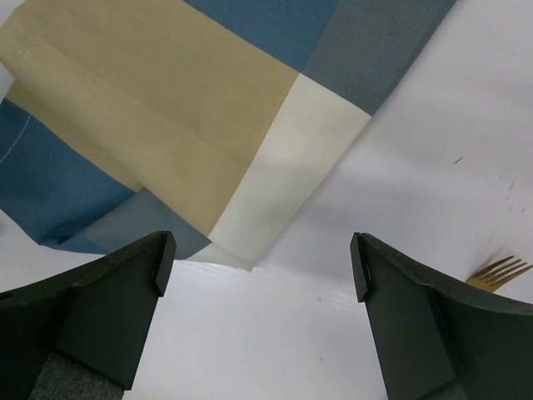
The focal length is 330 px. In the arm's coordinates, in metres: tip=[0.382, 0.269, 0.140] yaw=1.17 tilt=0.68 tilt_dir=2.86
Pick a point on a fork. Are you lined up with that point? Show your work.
Fork: pixel (496, 274)
Where the gripper would land, going straight down: (281, 194)
Gap right in the image ~ 0.180 m
Gap up in the image ~ -0.067 m
Image right, in the arm's axes = (cos(yaw), sin(yaw)) = (cos(1.17), sin(1.17)) = (0.390, 0.921)
Image up, in the arm's axes = (-sin(yaw), cos(yaw)) = (-0.921, 0.390)
Move = gap right * image right + gap up * image up = 0.180 * (0.390, 0.921) + (-0.067) * (-0.921, 0.390) = (0.132, 0.140) m
New position = tip + move = (0.382, 0.269) + (0.132, 0.140) = (0.514, 0.409) m
Distance to move = sqrt(0.132**2 + 0.140**2) = 0.192 m
Lined up (within 0.02 m)? 0.192 >= 0.02, so no
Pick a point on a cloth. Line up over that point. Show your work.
Cloth: pixel (193, 118)
Where the gripper would land, going straight down: (281, 194)
Gap right in the image ~ -0.069 m
Gap up in the image ~ 0.058 m
Image right, in the arm's axes = (cos(yaw), sin(yaw)) = (cos(1.17), sin(1.17)) = (0.390, 0.921)
Image up, in the arm's axes = (-sin(yaw), cos(yaw)) = (-0.921, 0.390)
Move = gap right * image right + gap up * image up = -0.069 * (0.390, 0.921) + 0.058 * (-0.921, 0.390) = (-0.080, -0.041) m
New position = tip + move = (0.382, 0.269) + (-0.080, -0.041) = (0.302, 0.228) m
Distance to move = sqrt((-0.080)**2 + (-0.041)**2) = 0.090 m
Already lined up (within 0.02 m)? 0.090 >= 0.02, so no
